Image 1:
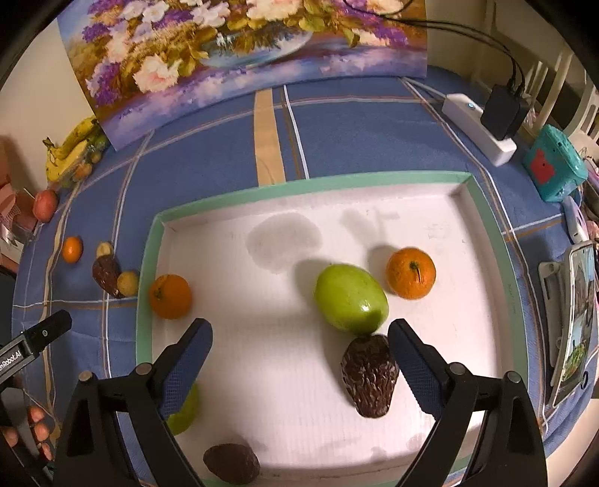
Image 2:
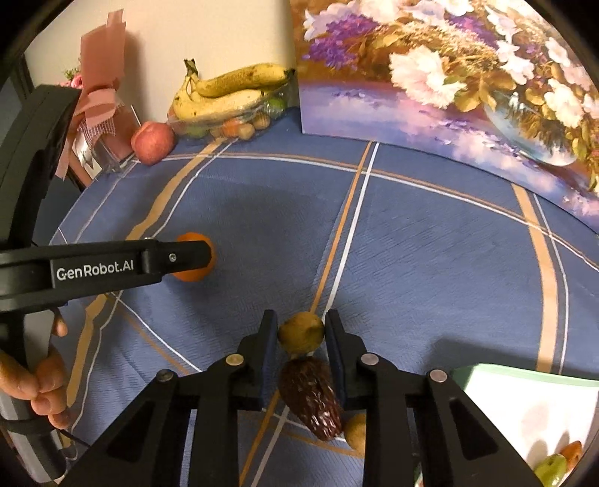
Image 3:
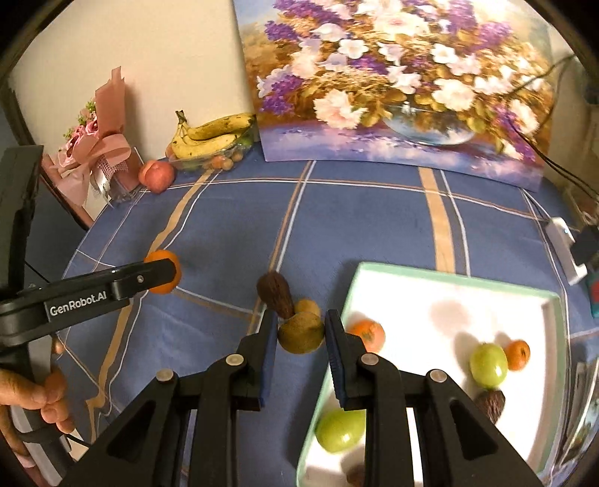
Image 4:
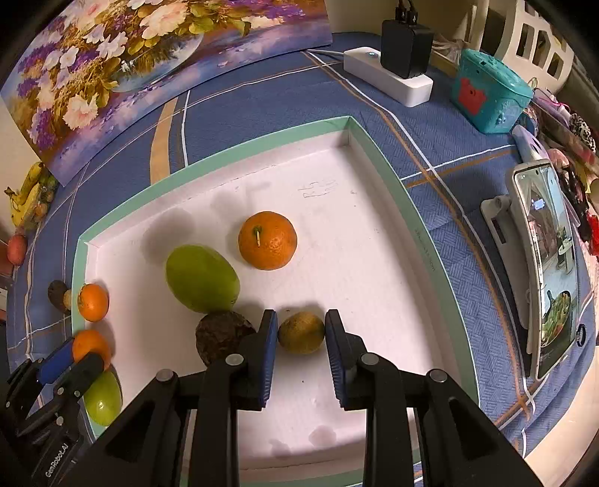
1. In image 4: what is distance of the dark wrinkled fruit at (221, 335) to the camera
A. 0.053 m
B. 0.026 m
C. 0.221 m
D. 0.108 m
D
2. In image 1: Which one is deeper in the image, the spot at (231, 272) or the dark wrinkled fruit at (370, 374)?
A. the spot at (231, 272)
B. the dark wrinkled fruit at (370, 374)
A
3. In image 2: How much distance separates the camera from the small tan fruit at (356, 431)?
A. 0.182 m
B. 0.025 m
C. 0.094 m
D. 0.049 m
C
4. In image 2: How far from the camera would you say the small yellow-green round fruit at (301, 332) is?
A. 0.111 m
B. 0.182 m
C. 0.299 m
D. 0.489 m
A
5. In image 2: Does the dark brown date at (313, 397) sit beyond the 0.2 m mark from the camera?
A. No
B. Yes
A
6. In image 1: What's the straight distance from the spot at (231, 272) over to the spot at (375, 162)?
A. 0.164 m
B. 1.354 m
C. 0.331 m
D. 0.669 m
A
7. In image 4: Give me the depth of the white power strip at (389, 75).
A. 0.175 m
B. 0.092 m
A
